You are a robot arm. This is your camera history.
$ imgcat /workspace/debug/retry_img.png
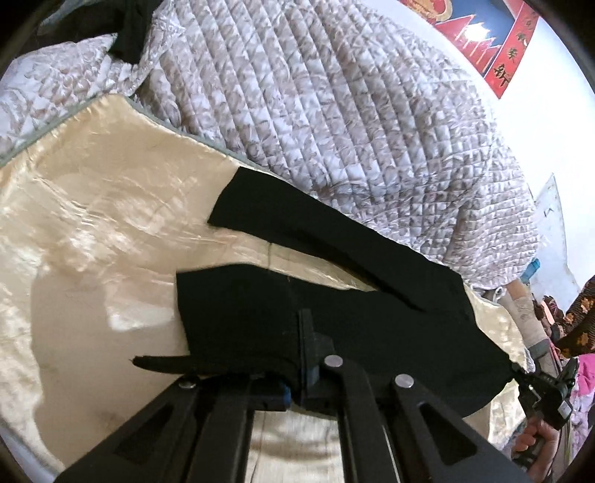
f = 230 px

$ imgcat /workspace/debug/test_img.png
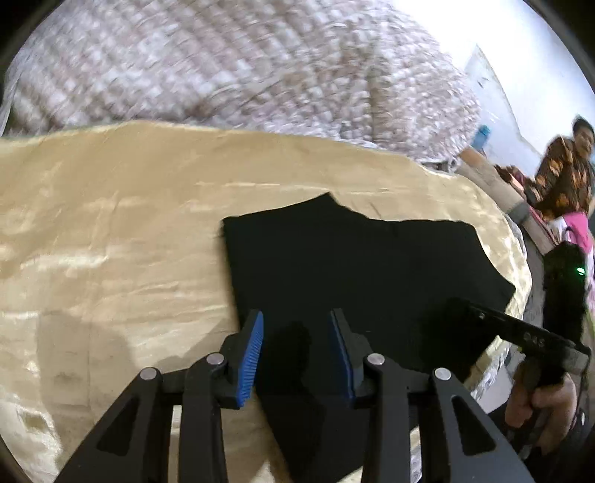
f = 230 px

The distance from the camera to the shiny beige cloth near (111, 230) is 0.14 m.
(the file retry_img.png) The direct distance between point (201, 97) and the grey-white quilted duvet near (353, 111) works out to 0.29 m.
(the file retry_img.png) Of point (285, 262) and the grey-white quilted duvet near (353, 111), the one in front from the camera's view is point (285, 262).
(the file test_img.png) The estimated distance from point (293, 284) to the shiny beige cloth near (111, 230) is 0.16 m.
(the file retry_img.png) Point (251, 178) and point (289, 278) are 0.19 m apart.
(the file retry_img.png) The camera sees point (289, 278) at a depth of 0.25 m.
